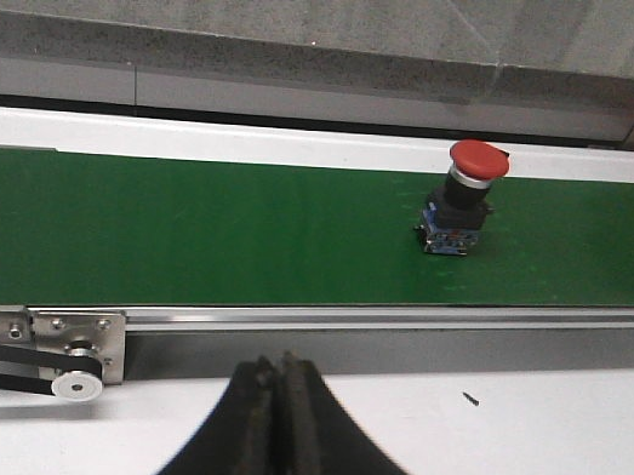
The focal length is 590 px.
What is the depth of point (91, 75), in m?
0.583
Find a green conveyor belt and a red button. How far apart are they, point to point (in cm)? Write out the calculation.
Green conveyor belt: pixel (15, 227), depth ≈ 37.1 cm
Red button: pixel (484, 162), depth ≈ 37.8 cm
Difference across the image ≈ 29.7 cm
Depth difference = 37.8 − 37.1 = 0.7 cm
Total distance = √(difference across the image² + depth difference²) = √(29.7² + 0.7²) = 29.7 cm
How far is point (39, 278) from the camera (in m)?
0.343
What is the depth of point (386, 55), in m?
0.597
